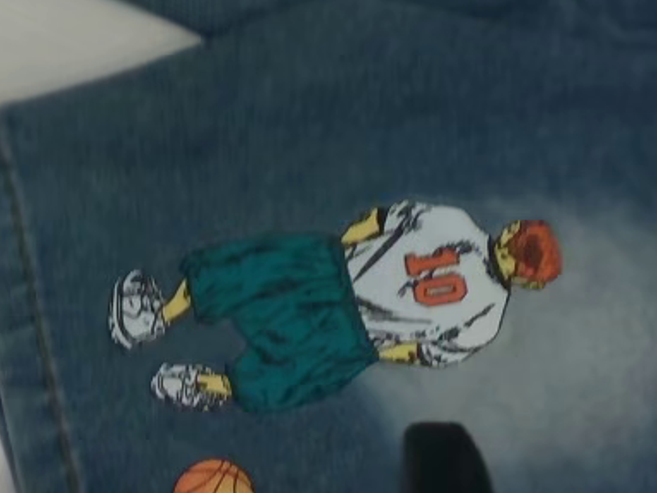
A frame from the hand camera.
Find any printed leg and give the pixel.

(359, 299)

How far off is the spot at pixel (572, 110) from whoever took this picture? I need it in cm.

35.4 cm

